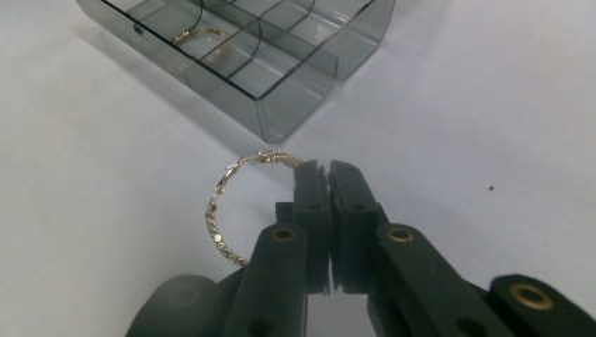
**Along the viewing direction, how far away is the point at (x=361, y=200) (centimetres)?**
approx. 8.0 centimetres

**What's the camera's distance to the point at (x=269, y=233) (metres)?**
approx. 0.072 metres

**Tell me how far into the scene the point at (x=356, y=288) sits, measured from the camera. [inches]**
approx. 3.1 inches

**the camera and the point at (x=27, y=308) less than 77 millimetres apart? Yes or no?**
no

